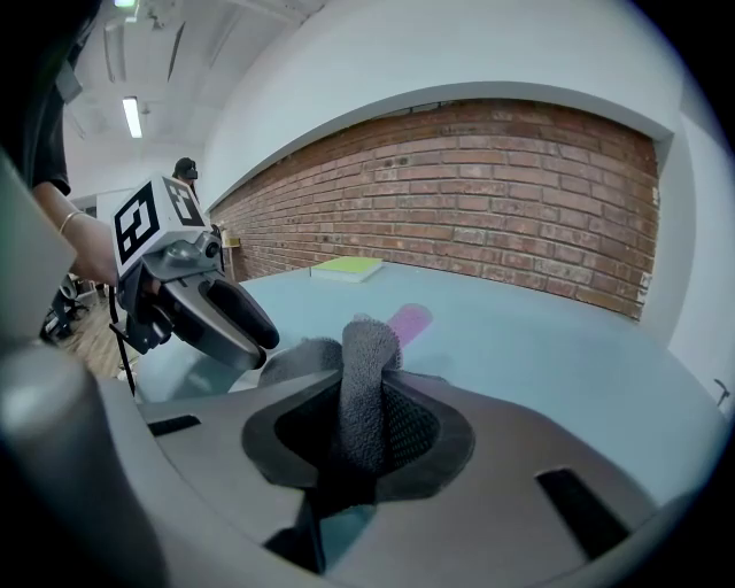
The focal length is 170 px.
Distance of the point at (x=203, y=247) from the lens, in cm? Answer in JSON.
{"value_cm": 13.0}
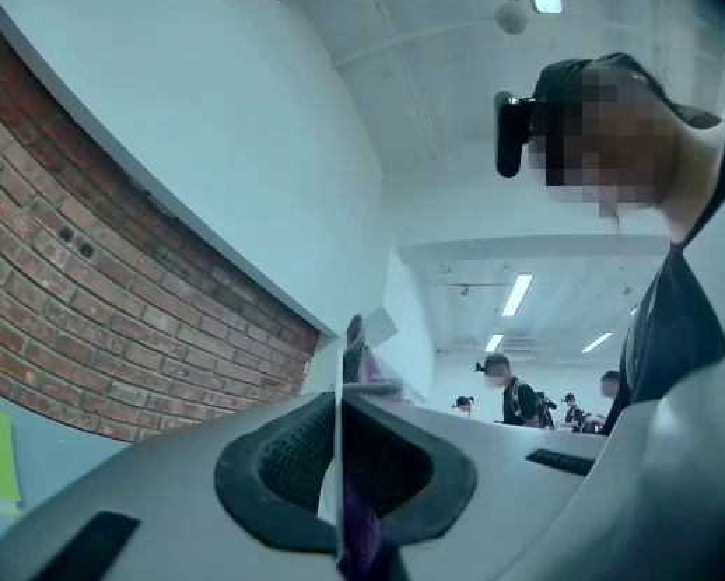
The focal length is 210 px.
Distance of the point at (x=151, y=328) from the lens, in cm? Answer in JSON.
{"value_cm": 43.0}
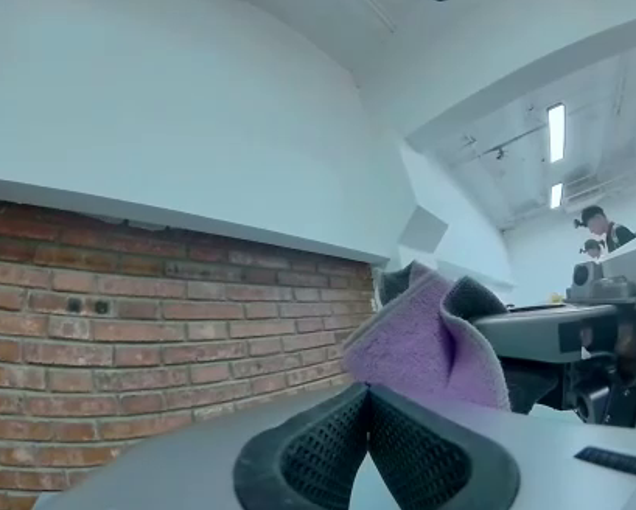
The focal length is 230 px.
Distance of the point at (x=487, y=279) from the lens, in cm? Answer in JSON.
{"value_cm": 239.7}
